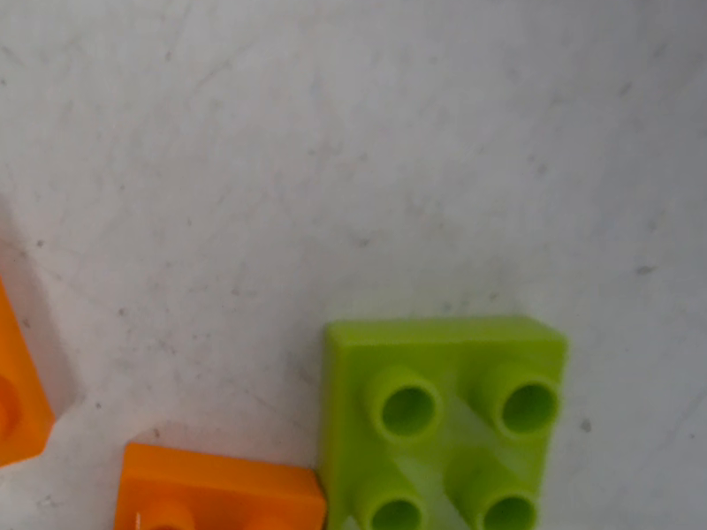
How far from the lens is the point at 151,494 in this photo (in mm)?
81

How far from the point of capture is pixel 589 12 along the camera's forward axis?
3.75 inches

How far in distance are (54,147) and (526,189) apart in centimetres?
6.8

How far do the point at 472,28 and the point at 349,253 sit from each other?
31mm

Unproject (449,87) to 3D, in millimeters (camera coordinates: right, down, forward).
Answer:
(11, -22, 92)

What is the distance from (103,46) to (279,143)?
1.05 inches

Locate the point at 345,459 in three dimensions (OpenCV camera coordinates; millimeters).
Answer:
(-2, 27, 88)

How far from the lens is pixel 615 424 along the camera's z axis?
111 millimetres

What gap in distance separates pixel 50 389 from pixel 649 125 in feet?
0.307

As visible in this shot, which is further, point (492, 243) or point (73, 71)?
point (492, 243)

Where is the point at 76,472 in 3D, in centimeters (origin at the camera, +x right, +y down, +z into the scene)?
(-4.4, 3.1, 8.6)

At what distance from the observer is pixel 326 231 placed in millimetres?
91

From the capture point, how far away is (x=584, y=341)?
4.17 inches

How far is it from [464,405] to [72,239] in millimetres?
61

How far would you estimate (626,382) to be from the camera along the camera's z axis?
0.360 feet

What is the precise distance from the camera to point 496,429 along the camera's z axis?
0.089 m

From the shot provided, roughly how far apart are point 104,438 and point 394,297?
5.0cm

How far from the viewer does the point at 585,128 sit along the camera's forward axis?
3.88 inches

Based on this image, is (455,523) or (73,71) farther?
(455,523)

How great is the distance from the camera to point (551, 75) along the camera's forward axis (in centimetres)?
9.5
